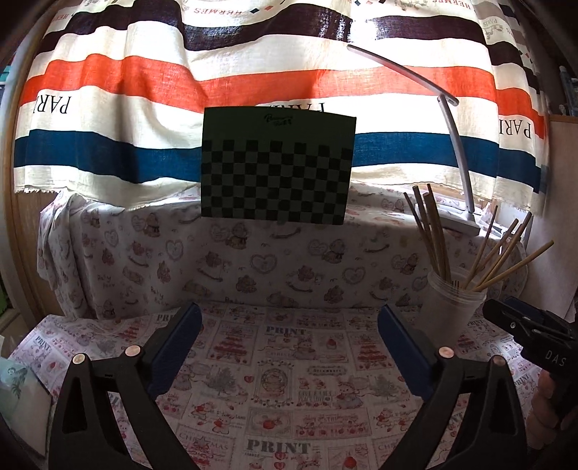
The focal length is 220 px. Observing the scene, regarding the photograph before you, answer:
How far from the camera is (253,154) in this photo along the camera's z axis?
229 mm

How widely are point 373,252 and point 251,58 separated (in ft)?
1.102

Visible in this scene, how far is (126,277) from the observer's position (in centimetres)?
30.6

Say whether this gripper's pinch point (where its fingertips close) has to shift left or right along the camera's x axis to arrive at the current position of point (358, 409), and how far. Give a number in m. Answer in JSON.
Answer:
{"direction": "right", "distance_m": 0.072}

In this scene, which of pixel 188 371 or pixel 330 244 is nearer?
pixel 188 371

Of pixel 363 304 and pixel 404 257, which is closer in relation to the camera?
pixel 404 257

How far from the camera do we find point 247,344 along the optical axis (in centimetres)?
25.2

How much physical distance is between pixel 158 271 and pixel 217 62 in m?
0.332

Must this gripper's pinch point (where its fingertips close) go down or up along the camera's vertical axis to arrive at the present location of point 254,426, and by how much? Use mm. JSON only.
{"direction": "down", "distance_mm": 131}

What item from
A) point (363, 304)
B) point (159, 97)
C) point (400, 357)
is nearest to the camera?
point (400, 357)

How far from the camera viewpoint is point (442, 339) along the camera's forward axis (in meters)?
0.231

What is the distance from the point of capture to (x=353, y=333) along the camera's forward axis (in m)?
0.285

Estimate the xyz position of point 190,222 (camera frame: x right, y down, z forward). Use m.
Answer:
(-0.130, -0.025, 0.278)

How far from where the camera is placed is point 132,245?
0.938ft

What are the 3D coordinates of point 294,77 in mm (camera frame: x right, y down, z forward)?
(12, -270, 294)

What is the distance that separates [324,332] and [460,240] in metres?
0.281

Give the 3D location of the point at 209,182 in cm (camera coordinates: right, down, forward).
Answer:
(-9.1, -6.8, 23.9)

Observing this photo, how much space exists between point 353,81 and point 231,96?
9.25 inches

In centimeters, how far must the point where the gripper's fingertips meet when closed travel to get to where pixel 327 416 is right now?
14.1

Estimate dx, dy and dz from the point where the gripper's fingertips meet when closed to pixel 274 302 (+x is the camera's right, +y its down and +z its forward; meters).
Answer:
(-0.020, 0.057, 0.197)

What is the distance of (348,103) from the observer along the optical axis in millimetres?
344

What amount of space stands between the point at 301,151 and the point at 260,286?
0.193 metres

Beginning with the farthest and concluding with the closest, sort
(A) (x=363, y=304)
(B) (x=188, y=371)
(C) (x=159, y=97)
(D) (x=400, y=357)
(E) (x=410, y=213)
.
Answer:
(E) (x=410, y=213) > (A) (x=363, y=304) > (C) (x=159, y=97) > (B) (x=188, y=371) > (D) (x=400, y=357)

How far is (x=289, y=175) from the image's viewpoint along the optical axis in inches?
9.43

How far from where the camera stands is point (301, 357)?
0.240 m

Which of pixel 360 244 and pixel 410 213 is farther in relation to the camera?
pixel 410 213

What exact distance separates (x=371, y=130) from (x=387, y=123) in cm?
3.8
